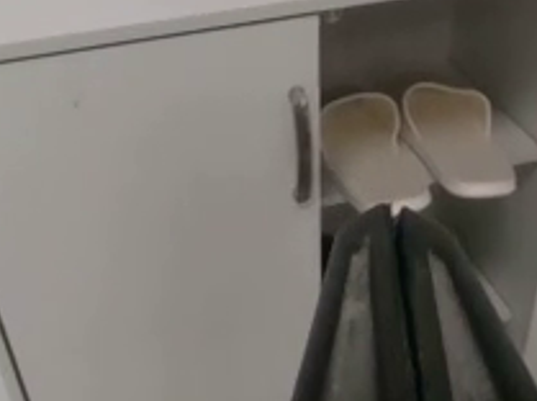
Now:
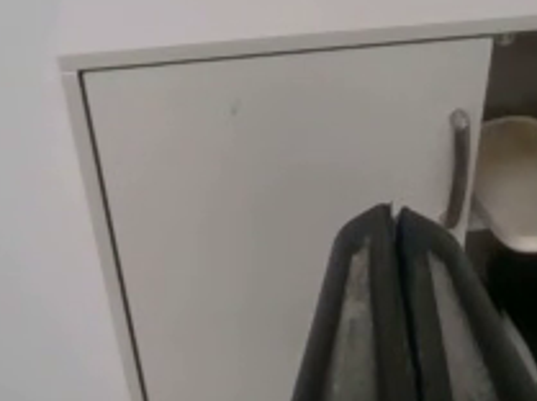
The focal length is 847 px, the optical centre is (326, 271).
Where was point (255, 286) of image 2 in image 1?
[123, 275]
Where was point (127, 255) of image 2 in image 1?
out of view
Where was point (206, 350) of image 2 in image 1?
[82, 343]
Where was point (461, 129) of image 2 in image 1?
[301, 106]
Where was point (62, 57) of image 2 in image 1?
out of view
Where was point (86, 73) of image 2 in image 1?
out of view
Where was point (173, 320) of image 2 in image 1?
[44, 316]
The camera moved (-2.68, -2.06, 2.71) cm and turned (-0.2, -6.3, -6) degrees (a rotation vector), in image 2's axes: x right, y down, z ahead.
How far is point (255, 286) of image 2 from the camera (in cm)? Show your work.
Match in image 1: (123, 275)
Lens distortion: small
Corrected for the turn = (123, 275) rotated by (0.2, 6.3, 6) degrees = (220, 256)
Shift in x = 220 − 255 = -35 px
Pixels from centre = 220 − 326 = -106 px
Depth = (focal length × move right − pixels from centre × move ahead) / shift = (847 × (-2.68) − (-106) × 2.71) / (-35) = (-2269.96 − (-287.26)) / (-35) = -1982.7 / (-35) = 56.6 cm
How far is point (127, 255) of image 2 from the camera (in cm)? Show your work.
Match in image 1: out of view, so can't triangulate
Depth ≈ 51.1 cm
